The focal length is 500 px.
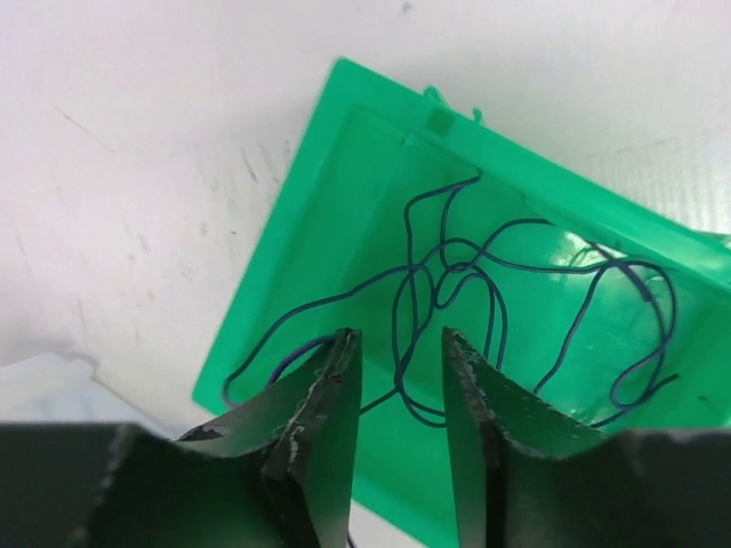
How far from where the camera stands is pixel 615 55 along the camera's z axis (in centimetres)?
18.7

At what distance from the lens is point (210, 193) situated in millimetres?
249

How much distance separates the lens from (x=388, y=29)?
0.212 meters

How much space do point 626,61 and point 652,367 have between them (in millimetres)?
123

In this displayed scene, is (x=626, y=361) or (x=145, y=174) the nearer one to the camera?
(x=626, y=361)

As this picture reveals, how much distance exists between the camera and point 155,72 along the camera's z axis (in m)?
0.249

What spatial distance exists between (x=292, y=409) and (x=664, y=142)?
18.0cm

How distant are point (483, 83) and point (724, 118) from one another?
9.4 cm

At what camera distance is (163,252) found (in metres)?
0.261

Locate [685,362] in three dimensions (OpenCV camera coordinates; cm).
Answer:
(12.7, 3.5, 18.5)

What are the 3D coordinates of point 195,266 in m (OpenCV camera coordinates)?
(-0.085, -0.004, 0.257)

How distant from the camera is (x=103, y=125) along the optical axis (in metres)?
0.262

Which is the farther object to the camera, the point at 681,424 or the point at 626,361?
the point at 626,361

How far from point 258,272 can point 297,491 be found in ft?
0.324

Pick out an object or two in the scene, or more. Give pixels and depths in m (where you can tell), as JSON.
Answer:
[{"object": "green bin", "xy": [284, 228], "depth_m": 0.152}, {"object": "dark cable", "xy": [444, 271]}]

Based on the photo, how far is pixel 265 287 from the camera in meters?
0.156

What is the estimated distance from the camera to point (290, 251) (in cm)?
15.6

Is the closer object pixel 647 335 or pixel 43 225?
pixel 647 335
